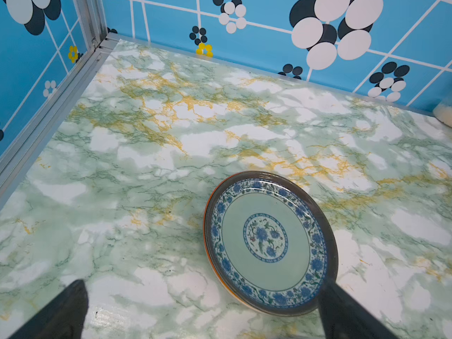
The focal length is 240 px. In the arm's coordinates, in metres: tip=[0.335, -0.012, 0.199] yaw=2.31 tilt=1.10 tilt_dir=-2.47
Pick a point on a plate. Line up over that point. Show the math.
Plate: at (267, 230)
Going straight down, the gripper lands at: (173, 322)
Offset right in the picture: about 0.105 m
Offset up in the picture: about 0.086 m
Picture right, in the arm's axes = (cos(yaw), sin(yaw)) = (cos(2.31), sin(2.31)) = (-0.674, 0.739)
Picture up, in the arm's axes = (-sin(yaw), cos(yaw)) = (-0.739, -0.674)
Move = offset right * picture right + offset up * picture up = 0.105 * (-0.674, 0.739) + 0.086 * (-0.739, -0.674) = (-0.134, 0.020) m
New position = tip + move = (0.335, -0.012) + (-0.134, 0.020) = (0.201, 0.008) m
Distance to move = sqrt((-0.134)^2 + 0.020^2) = 0.135 m
Already lined up (within 0.02 m)? 0.135 >= 0.02, so no
